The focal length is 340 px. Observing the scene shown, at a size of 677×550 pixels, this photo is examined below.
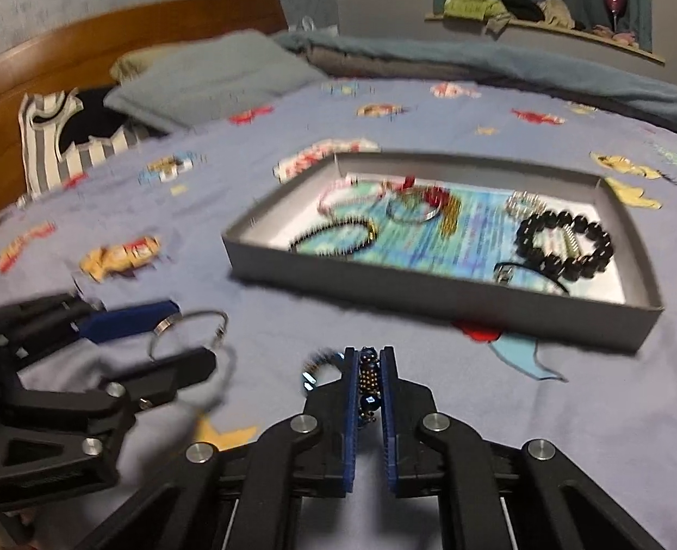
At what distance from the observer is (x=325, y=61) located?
1.107 metres

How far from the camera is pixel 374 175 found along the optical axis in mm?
356

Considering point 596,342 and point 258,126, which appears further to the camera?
point 258,126

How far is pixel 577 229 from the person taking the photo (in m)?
0.229

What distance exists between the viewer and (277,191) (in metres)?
0.300

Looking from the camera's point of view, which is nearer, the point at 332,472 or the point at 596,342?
the point at 332,472

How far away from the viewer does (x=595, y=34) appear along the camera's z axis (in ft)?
4.200

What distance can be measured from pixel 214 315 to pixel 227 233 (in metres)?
0.064

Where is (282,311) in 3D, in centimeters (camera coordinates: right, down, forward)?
(-3.6, 2.4, 21.4)

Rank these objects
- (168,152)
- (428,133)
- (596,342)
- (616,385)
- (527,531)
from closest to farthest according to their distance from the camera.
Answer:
1. (527,531)
2. (616,385)
3. (596,342)
4. (428,133)
5. (168,152)

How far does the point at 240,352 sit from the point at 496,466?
0.519 ft

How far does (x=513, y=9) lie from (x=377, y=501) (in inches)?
97.10

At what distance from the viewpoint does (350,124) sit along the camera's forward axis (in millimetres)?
573

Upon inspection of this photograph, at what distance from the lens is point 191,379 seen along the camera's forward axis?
0.429 ft

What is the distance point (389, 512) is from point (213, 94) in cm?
94.0

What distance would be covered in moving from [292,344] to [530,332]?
136 mm

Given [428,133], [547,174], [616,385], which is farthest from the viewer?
[428,133]

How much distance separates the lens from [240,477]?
0.066m

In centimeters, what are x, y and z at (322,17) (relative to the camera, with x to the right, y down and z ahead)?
(-15.1, -174.7, 178.2)

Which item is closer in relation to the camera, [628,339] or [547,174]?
[628,339]

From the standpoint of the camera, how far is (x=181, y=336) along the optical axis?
8.12 inches

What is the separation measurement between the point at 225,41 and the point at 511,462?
133.1cm

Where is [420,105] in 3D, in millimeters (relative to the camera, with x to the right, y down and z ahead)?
(178, -382, 666)
